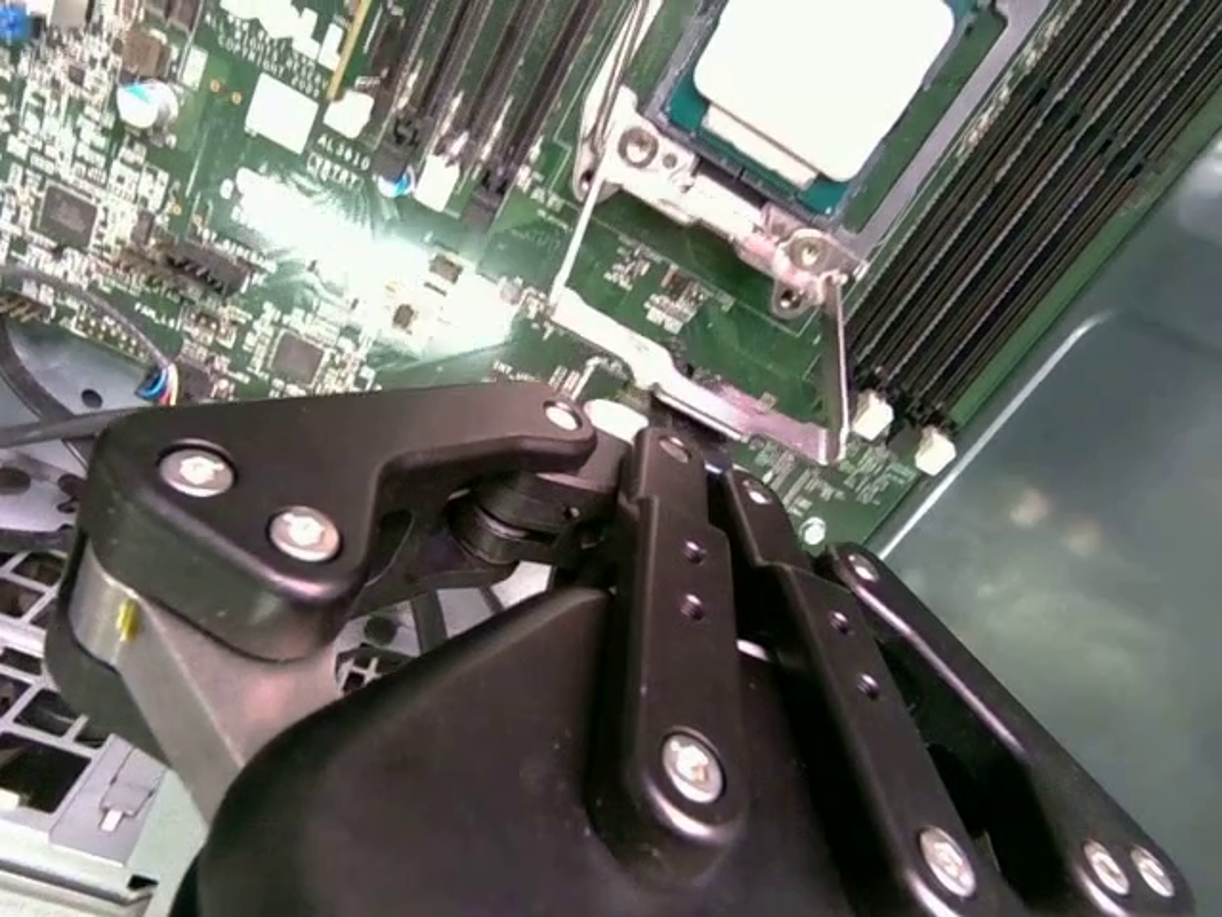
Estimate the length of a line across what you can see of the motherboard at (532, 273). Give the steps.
Actual size ≈ 25.6 cm
Opposite edges: (42, 273), (1095, 273)
Size in the image = 1095 − 42 = 1053 px
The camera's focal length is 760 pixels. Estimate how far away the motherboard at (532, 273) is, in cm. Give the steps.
Depth = focal length × actual size / size in the image = 760 × 25.6 / 1053 = 18.5 cm
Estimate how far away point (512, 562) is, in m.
0.112
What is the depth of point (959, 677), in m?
0.102
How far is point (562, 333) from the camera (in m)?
0.191
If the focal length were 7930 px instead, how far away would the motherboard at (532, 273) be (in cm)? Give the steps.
Depth = focal length × actual size / size in the image = 7930 × 25.6 / 1053 = 192.8 cm
